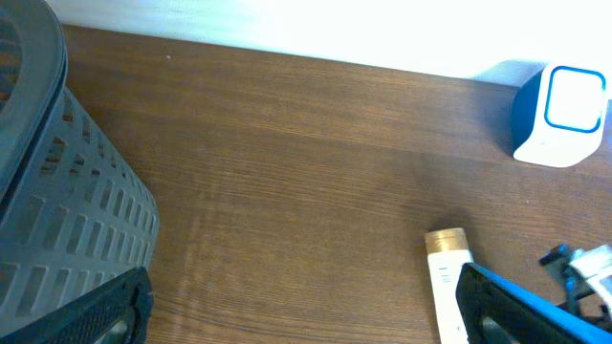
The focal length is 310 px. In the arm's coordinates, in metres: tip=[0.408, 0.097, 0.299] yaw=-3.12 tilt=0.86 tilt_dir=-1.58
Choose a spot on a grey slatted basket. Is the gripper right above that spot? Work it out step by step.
Grey slatted basket: pixel (79, 218)
Spot straight below the gripper: (296, 299)
Offset right in the picture ≈ -0.159 m
Offset up in the picture ≈ 0.049 m
Picture right, in the arm's axes = (cos(yaw), sin(yaw)) = (cos(-3.12), sin(-3.12)) = (-1.000, -0.022)
Picture up, in the arm's axes = (-sin(yaw), cos(yaw)) = (0.022, -1.000)
Move = offset right · picture right + offset up · picture up = -0.159 · (-1.000, -0.022) + 0.049 · (0.022, -1.000) = (0.160, -0.046) m
Target = tip + move = (0.408, 0.097) + (0.160, -0.046) = (0.568, 0.051) m
Length of the move = √(0.160² + (-0.046)²) = 0.166 m
Lined up (within 0.02 m)? 0.166 ≥ 0.02, so no
